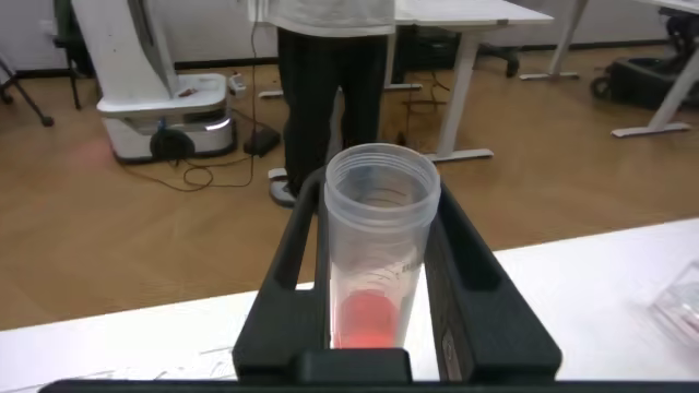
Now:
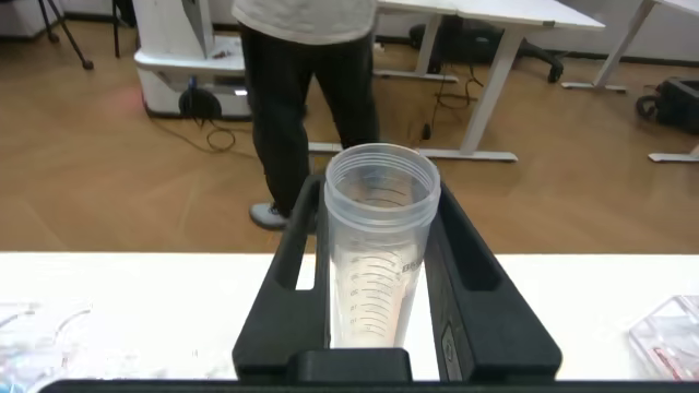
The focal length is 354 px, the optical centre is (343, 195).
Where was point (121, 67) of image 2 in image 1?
[84, 118]
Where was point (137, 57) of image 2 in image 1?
[99, 106]
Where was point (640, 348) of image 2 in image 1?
[667, 318]
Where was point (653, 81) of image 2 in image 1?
[602, 63]
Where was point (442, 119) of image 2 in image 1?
[415, 125]
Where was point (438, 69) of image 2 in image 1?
[401, 78]
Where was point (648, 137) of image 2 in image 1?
[607, 115]
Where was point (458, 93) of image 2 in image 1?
[425, 99]
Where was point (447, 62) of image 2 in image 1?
[409, 71]
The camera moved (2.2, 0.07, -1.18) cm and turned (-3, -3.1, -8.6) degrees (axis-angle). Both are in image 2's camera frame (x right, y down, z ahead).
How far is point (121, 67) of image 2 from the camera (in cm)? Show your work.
In image 1: (84, 118)
Lens distortion: small
Corrected for the turn = (84, 118) rotated by (3, 3.1, 8.6) degrees = (124, 66)
Disparity in x = 124 - 121 = 3 px, too small to triangulate
Estimated depth ~ 214.9 cm
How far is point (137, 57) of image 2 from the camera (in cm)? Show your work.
In image 1: (99, 106)
Lens distortion: small
Corrected for the turn = (99, 106) rotated by (3, 3.1, 8.6) degrees = (139, 56)
Disparity in x = 139 - 137 = 2 px, too small to triangulate
Estimated depth ~ 162.2 cm
